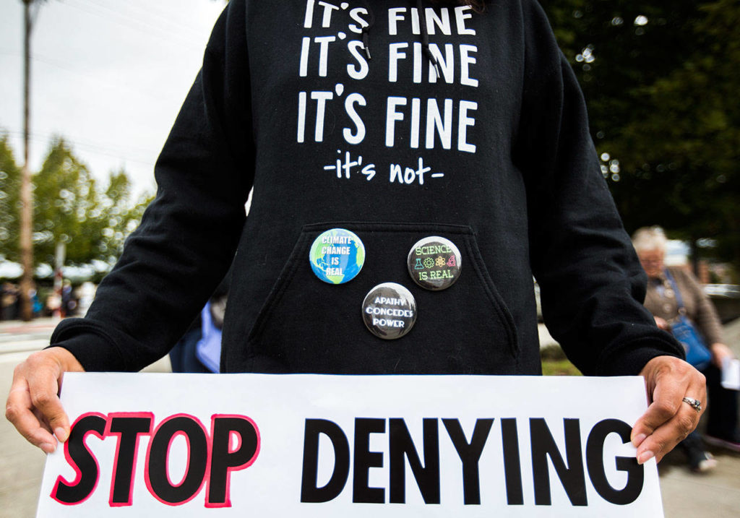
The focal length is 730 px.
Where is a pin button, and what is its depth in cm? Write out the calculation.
Location: (389, 311)
Edges: (386, 282), (392, 339)
Apparent span = √((392 − 386)² + (339 − 282)²) = 57 px
True span ≈ 5.8 cm
Distance from the camera = focal length × true span / apparent span = 730 × 5.8 / 57 = 74.3 cm
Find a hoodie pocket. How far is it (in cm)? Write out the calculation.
Location: (340, 324)
Edges: (257, 315), (509, 311)
Apparent span = √((509 − 257)² + (315 − 311)²) = 252 px
True span ≈ 26.2 cm
Distance from the camera = focal length × true span / apparent span = 730 × 26.2 / 252 = 75.9 cm
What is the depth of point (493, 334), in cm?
76.4
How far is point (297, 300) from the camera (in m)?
0.761
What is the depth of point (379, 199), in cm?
77.9
